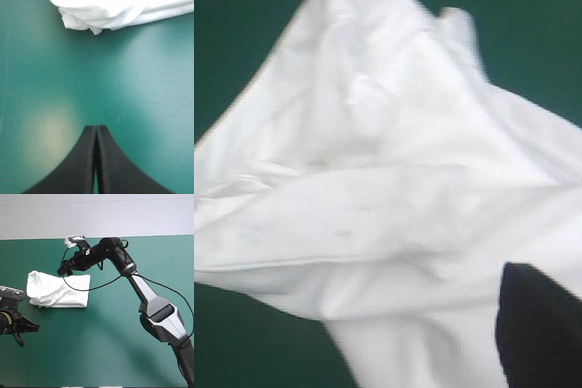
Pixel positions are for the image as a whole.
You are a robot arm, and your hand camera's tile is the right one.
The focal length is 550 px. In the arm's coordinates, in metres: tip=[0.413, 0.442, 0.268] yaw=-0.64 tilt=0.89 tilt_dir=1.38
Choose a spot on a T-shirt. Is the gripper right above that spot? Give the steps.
T-shirt: at (396, 217)
Where the gripper would land: (490, 357)
Error right in the picture: about -0.037 m
Error up in the picture: about 0.067 m
Picture right, in the arm's axes = (cos(yaw), sin(yaw)) = (cos(-0.64), sin(-0.64)) = (0.802, -0.597)
Picture up, in the arm's axes = (-sin(yaw), cos(yaw)) = (0.597, 0.802)
Move = error right * picture right + error up * picture up = -0.037 * (0.802, -0.597) + 0.067 * (0.597, 0.802) = (0.010, 0.076) m
New position = tip + move = (0.413, 0.442) + (0.010, 0.076) = (0.423, 0.518) m
Length of the move = sqrt(0.010^2 + 0.076^2) = 0.077 m
Lined up (within 0.02 m)? 0.077 >= 0.02, so no
